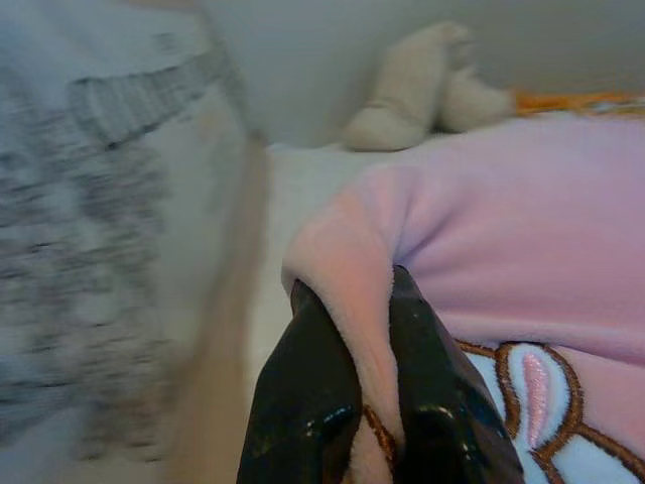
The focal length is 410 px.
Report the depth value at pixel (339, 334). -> about 2.5 in
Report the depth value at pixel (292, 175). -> about 34.9 in
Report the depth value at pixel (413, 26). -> about 35.8 in
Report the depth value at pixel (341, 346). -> about 2.5 in
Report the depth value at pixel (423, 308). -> about 2.7 in
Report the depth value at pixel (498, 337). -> about 3.8 in
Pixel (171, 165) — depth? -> about 17.4 in
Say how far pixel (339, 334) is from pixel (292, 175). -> about 33.1 in
